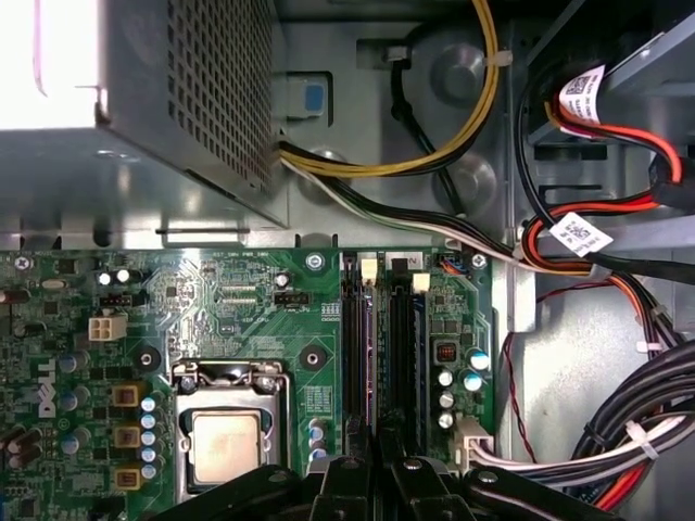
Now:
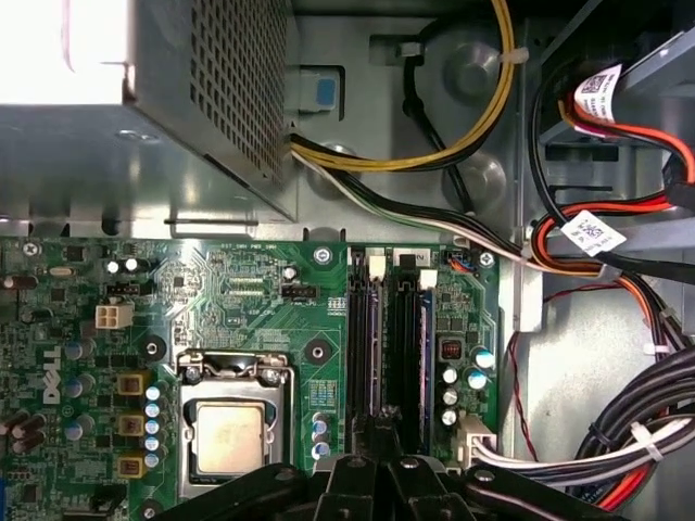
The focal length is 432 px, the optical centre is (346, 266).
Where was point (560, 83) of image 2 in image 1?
[545, 84]
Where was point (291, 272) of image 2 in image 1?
[283, 279]
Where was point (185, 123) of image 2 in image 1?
[163, 140]
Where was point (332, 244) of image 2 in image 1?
[324, 250]
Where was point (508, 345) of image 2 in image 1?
[503, 346]
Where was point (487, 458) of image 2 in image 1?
[484, 461]
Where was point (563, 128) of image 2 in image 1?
[550, 129]
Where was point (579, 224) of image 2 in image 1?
[566, 225]
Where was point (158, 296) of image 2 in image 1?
[151, 307]
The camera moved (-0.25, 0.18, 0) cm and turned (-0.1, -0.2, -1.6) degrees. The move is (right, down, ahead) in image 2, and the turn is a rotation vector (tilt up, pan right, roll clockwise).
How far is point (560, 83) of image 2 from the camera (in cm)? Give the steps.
Same point in image 1: (545, 84)
Lens distortion: small
With the camera's turn undone = (545, 84) rotated by (0.1, 0.2, 1.6) degrees = (552, 88)
Parallax in x = 552 - 560 = -8 px, too small to triangulate
Estimated depth ≈ 14.8 cm
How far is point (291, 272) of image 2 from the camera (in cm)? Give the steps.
Same point in image 1: (283, 279)
Lens distortion: small
With the camera's turn undone = (283, 279) rotated by (0.1, 0.2, 1.6) degrees = (284, 276)
Parallax in x = 284 - 291 = -7 px, too small to triangulate
Estimated depth ≈ 19.0 cm
